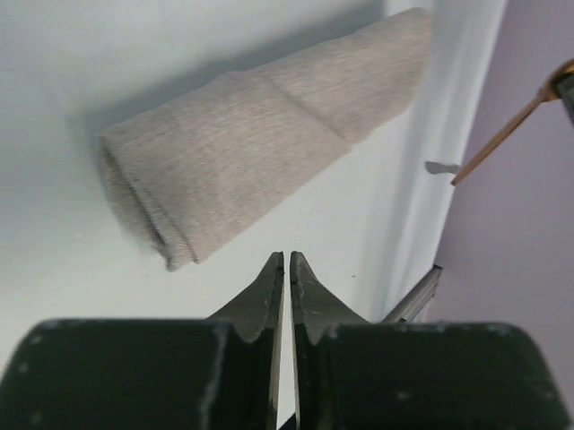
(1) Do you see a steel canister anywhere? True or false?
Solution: false
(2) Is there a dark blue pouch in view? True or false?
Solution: false
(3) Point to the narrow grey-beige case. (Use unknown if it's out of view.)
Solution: 251,134
